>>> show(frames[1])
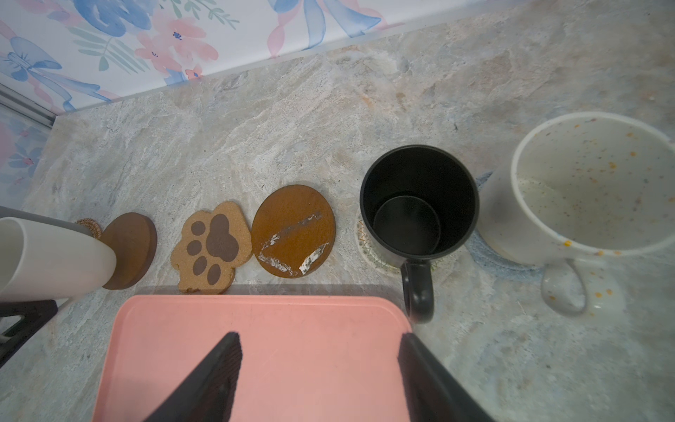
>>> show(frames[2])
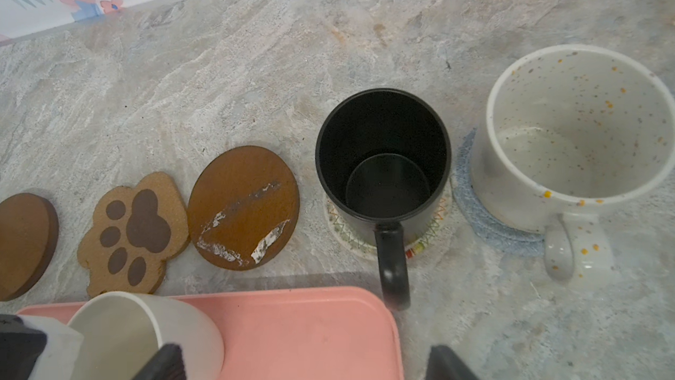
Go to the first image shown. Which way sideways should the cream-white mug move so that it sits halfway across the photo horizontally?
left

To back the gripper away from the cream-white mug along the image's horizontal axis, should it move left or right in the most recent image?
left

